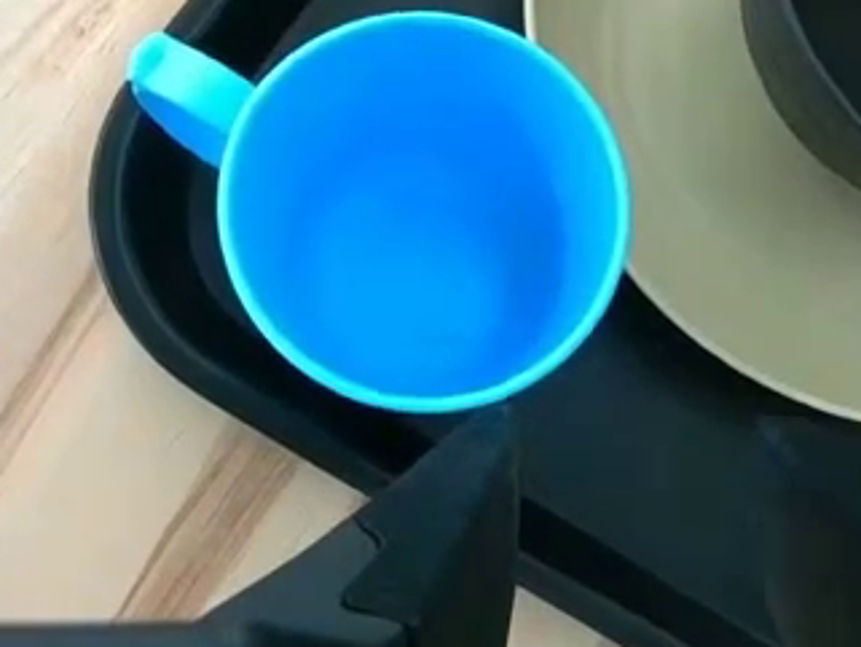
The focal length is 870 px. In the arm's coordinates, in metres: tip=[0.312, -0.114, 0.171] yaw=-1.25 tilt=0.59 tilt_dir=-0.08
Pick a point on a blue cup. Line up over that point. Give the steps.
Blue cup: pixel (417, 205)
Going straight down, the gripper lands at: (455, 456)
Gap right in the image ≈ -0.016 m
Gap up in the image ≈ 0.077 m
Image right, in the arm's axes = (cos(yaw), sin(yaw)) = (cos(-1.25), sin(-1.25)) = (0.315, -0.949)
Image up, in the arm's axes = (-sin(yaw), cos(yaw)) = (0.949, 0.315)
Move = gap right × image right + gap up × image up = -0.016 × (0.315, -0.949) + 0.077 × (0.949, 0.315) = (0.068, 0.039) m
New position = tip + move = (0.312, -0.114) + (0.068, 0.039) = (0.380, -0.075) m
Distance to move = √(0.068² + 0.039²) = 0.078 m
Lined up to begin with (within 0.02 m)? 0.078 ≥ 0.02, so no
